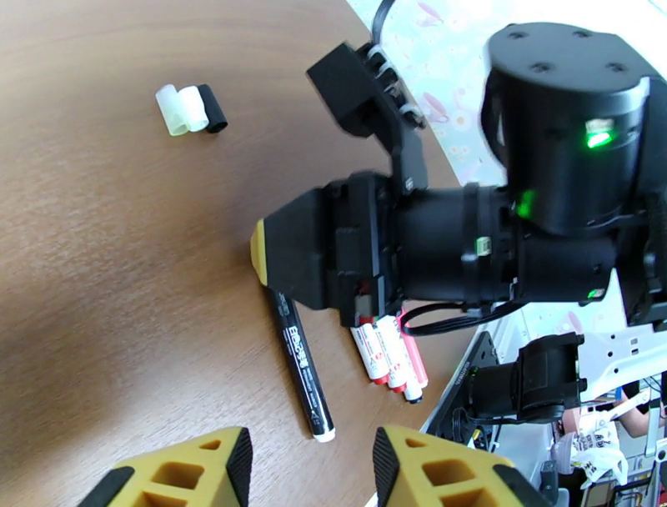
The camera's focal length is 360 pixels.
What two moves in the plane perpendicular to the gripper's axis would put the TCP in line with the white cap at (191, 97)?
Translate 8.7 cm left and 8.9 cm up.
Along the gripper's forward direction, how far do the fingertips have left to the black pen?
12.2 cm ahead.
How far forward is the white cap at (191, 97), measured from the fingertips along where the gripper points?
Around 18.1 cm to go.
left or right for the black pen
Left!
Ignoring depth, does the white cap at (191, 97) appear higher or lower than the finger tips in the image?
In the image, the white cap at (191, 97) appears higher than the finger tips.
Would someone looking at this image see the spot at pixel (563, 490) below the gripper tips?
Yes.
